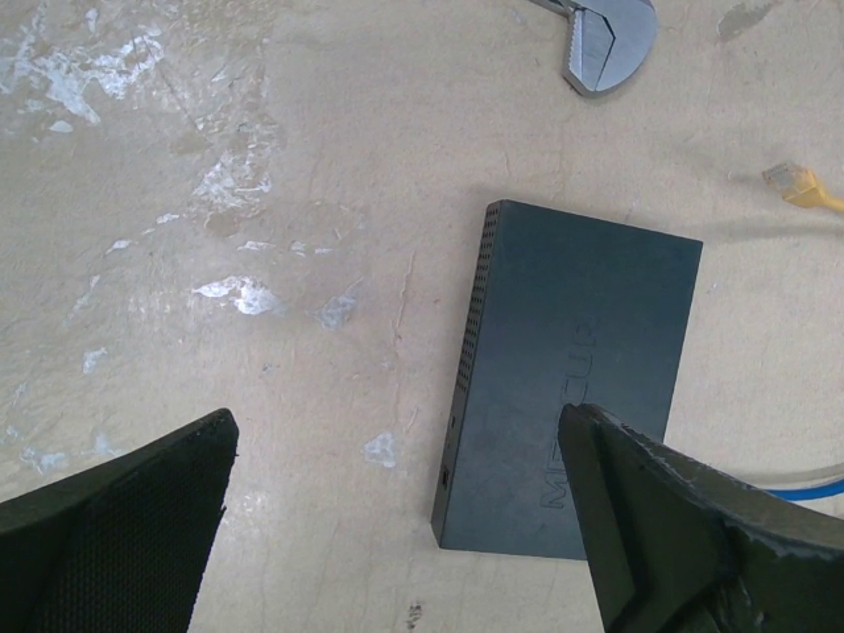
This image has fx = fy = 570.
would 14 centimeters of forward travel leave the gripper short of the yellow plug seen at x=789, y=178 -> Yes.
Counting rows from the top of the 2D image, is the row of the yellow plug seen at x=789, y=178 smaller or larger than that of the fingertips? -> Smaller.
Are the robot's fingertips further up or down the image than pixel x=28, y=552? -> Up.
